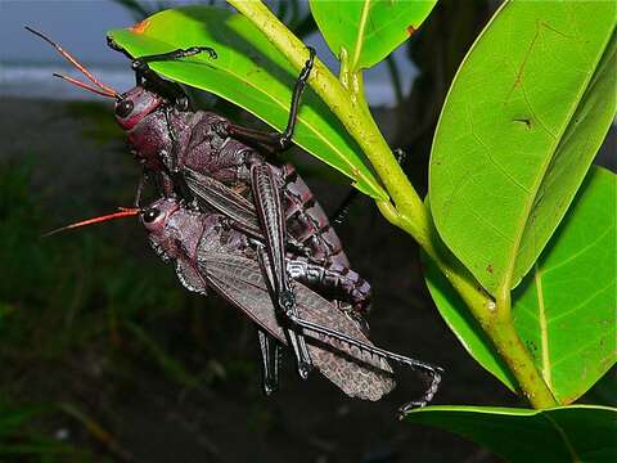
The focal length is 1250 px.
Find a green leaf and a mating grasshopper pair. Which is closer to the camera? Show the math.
Green leaf: pixel (246, 79), depth ≈ 23.5 cm
Mating grasshopper pair: pixel (248, 229), depth ≈ 28.1 cm
Compare the depths: 23.5 < 28.1
Answer: green leaf
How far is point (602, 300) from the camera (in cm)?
22.7
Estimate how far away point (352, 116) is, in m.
0.20
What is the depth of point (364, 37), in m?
0.21
